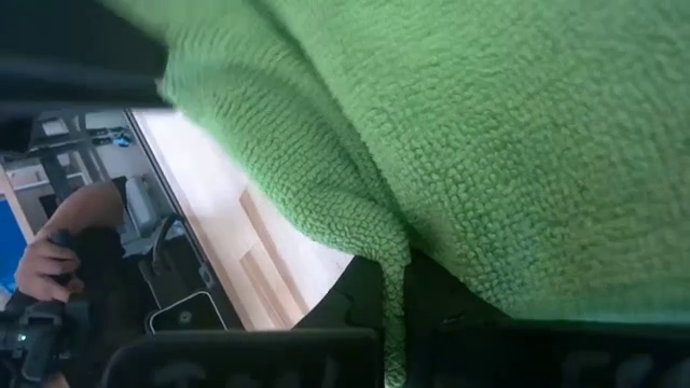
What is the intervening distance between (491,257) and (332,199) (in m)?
0.042

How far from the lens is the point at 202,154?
0.698 ft

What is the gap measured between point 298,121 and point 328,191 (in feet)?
0.071

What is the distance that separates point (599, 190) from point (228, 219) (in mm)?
195

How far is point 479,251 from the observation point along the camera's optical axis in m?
0.085

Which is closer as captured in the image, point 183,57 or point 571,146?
point 571,146

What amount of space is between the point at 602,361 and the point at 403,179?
60 mm

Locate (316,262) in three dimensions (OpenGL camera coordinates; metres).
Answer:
(-0.013, -0.031, -0.161)

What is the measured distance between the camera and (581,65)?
0.208 feet

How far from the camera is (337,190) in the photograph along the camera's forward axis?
0.314ft

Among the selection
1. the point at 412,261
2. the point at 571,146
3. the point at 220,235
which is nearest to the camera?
the point at 571,146

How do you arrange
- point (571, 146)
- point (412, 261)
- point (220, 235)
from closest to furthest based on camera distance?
1. point (571, 146)
2. point (412, 261)
3. point (220, 235)

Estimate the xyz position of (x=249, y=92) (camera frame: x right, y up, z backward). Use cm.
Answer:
(-2.7, 2.9, -9.9)

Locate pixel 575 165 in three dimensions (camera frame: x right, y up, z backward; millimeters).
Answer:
(46, 6, -69)

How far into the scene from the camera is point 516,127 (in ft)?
0.239

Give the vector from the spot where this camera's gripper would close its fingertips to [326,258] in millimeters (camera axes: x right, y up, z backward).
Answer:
(-19, -9, -44)

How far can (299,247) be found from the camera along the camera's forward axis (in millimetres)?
168

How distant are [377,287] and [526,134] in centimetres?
4.5

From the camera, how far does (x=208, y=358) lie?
3.5cm

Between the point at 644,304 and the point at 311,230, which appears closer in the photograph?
the point at 644,304

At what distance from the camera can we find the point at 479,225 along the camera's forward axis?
0.270 feet

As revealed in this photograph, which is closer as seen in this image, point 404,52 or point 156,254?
point 404,52

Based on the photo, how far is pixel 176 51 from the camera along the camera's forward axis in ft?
0.328

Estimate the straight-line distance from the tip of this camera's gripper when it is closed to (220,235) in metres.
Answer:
0.159

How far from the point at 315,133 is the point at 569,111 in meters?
0.060

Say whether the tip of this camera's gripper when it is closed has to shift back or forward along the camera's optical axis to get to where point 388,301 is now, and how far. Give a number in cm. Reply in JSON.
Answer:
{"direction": "back", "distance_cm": 2.1}

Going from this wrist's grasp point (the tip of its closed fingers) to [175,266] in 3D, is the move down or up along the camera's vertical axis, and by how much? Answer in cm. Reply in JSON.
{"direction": "down", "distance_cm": 3.6}
